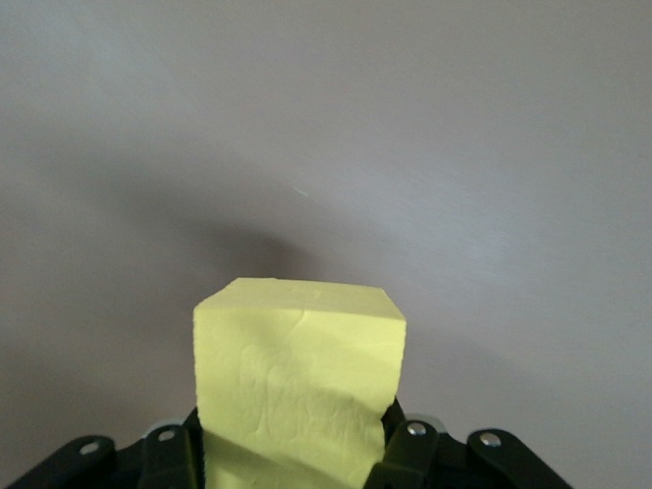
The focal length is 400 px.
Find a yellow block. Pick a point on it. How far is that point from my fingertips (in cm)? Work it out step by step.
Where the fingertips would meet: at (302, 389), depth: about 16.4 cm
Yellow block: at (297, 359), depth: about 11.4 cm
Forward = object depth - fingertip depth = 11.4 - 16.4 = -5.0 cm
Right of the fingertips: about 0.2 cm
Down from the fingertips: about -2.7 cm
Distance = sqrt(forward^2 + right^2 + down^2) = sqrt((-5.0)^2 + 0.2^2 + (-2.7)^2) = 5.7 cm
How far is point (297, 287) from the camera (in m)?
0.15
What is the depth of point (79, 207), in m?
0.28
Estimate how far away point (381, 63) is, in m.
0.26
